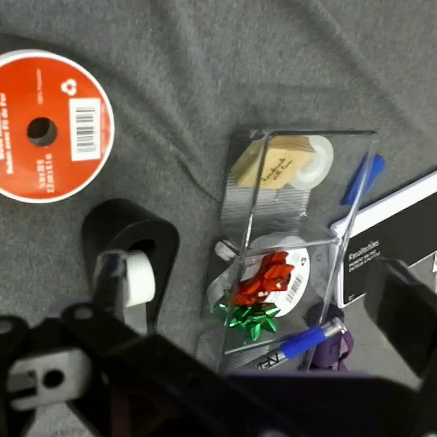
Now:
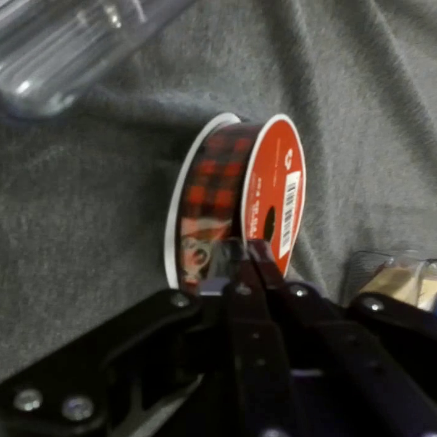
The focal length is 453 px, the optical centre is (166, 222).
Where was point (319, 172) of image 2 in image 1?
[182, 56]
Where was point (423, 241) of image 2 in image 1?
[332, 117]
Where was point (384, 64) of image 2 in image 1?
out of view
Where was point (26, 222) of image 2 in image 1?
out of view
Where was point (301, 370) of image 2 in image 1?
on the gripper
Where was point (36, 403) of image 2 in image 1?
on the gripper
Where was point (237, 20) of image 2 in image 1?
out of view
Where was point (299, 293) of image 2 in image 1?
on the gripper
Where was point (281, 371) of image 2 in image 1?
on the gripper
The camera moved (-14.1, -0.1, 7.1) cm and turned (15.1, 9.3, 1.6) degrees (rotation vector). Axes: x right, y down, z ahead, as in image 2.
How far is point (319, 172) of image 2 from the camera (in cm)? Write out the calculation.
Match in image 1: (182, 56)
Lens distortion: small
Corrected for the turn = (182, 56) rotated by (-15.1, -9.3, -1.6) degrees = (106, 182)
Shift in x = 106 - 319 = -213 px
Pixels from centre = 106 - 166 = -60 px
Depth = (focal length × move right - pixels from centre × move ahead) / shift = (453 × (-14.1) - (-60) × 7.1) / (-213) = (-6387.3 - (-426)) / (-213) = -5961.3 / (-213) = 28.0 cm
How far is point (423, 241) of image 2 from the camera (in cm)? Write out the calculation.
Match in image 1: (332, 117)
Lens distortion: small
Corrected for the turn = (332, 117) rotated by (-15.1, -9.3, -1.6) degrees = (248, 237)
Shift in x = 248 - 423 = -175 px
Pixels from centre = 248 - 166 = 82 px
Depth = (focal length × move right - pixels from centre × move ahead) / shift = (453 × (-14.1) - 82 × 7.1) / (-175) = (-6387.3 - 582.2) / (-175) = -6969.5 / (-175) = 39.8 cm
